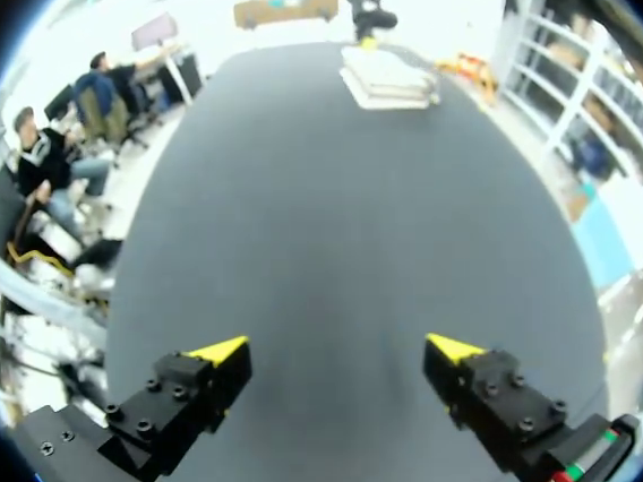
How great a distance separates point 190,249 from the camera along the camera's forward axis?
0.24 meters

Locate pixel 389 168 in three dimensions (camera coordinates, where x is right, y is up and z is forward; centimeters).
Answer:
(8.8, 9.5, 29.5)

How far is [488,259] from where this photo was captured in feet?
0.74

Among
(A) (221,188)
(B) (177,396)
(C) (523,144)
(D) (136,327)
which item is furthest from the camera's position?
(C) (523,144)

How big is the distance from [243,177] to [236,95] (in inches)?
11.29

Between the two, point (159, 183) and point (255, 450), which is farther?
point (159, 183)

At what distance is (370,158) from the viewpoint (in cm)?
30.4

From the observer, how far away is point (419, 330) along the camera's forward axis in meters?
0.19

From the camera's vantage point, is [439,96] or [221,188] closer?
[221,188]

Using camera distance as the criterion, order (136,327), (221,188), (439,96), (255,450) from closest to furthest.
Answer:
(255,450) → (136,327) → (221,188) → (439,96)

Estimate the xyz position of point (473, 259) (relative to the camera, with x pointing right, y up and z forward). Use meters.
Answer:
(0.165, -0.019, 0.225)

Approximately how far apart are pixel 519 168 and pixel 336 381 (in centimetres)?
44.2

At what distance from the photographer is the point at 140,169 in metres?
1.53

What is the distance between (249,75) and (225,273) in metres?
0.55

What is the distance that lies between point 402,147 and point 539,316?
29.3 cm

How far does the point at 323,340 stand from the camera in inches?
7.58

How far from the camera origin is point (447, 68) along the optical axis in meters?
2.15

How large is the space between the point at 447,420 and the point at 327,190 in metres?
0.27

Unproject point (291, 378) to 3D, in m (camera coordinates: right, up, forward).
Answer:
(-0.026, -0.113, 0.176)

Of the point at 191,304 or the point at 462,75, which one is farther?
the point at 462,75

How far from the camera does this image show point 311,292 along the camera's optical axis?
0.21 metres

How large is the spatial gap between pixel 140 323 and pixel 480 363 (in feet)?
0.95

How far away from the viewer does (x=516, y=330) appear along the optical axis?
18.0cm
